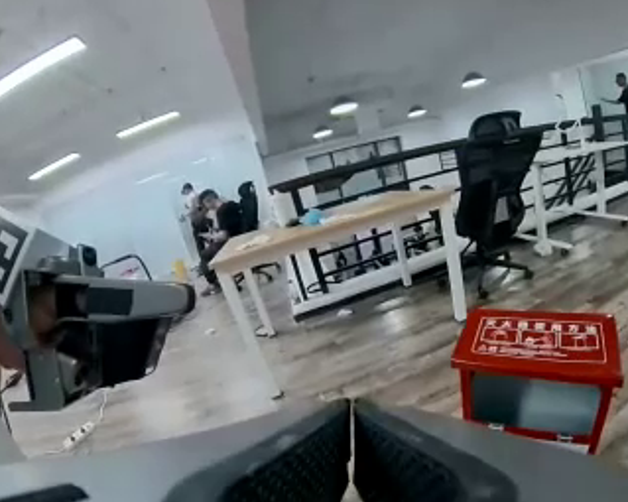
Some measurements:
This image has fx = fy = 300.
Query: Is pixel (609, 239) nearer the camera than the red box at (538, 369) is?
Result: no
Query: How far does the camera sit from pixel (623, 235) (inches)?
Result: ~67.1 inches
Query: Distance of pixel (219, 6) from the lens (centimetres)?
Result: ~148.7 centimetres
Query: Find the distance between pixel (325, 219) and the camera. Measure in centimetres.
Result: ~151.8 centimetres
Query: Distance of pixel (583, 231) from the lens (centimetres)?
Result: ~205.2 centimetres
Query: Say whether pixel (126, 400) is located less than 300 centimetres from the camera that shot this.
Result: yes
